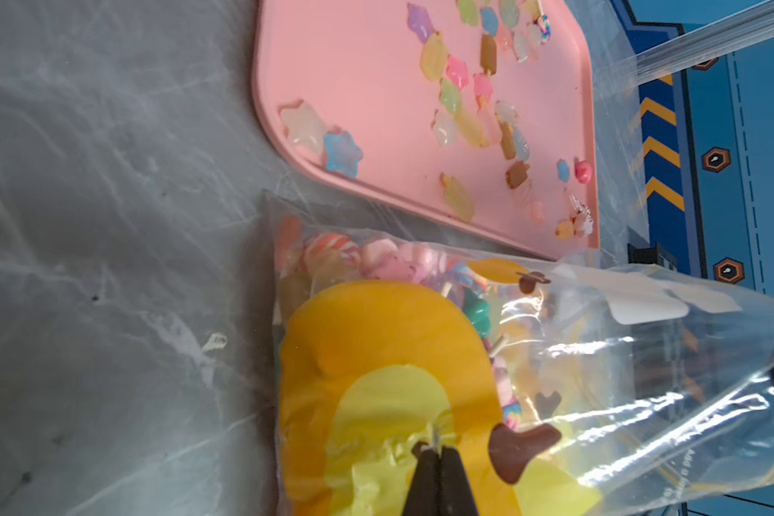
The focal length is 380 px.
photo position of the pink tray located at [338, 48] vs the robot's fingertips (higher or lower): higher
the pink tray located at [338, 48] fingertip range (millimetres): 179
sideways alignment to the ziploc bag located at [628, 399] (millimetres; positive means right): 68
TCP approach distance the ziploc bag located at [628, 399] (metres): 0.038
